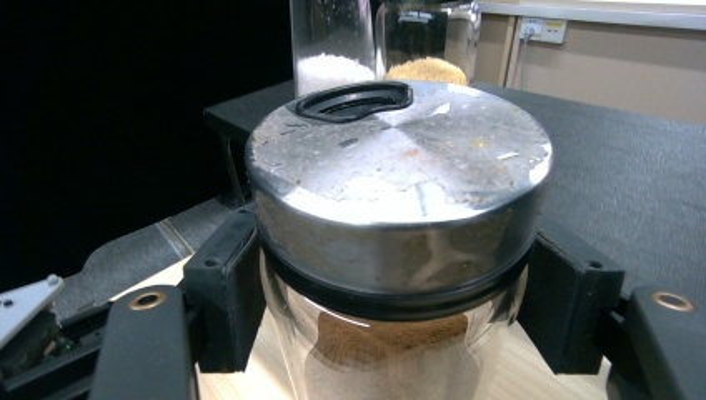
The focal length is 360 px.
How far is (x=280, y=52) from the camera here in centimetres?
129.2

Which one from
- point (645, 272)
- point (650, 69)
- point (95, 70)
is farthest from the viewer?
point (650, 69)

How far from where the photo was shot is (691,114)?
4.005 feet

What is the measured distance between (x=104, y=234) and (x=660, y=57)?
75.82 inches

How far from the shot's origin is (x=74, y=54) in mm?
895

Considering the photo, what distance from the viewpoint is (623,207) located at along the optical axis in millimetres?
176

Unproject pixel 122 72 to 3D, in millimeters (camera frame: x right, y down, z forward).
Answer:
(-627, -348, 980)

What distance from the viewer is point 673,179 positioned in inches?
7.55

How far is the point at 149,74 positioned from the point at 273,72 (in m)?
0.42

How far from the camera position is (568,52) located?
4.624 feet

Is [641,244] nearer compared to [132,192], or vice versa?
[641,244]

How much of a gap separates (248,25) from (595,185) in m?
1.21

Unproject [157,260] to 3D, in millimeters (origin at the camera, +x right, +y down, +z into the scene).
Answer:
(-716, 223, 1323)

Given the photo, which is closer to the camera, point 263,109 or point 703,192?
point 703,192

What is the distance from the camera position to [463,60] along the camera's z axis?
0.673 ft

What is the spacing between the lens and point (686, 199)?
0.582 feet

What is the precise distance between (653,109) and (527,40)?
1.733ft

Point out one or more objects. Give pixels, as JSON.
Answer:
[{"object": "jar", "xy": [398, 217]}]
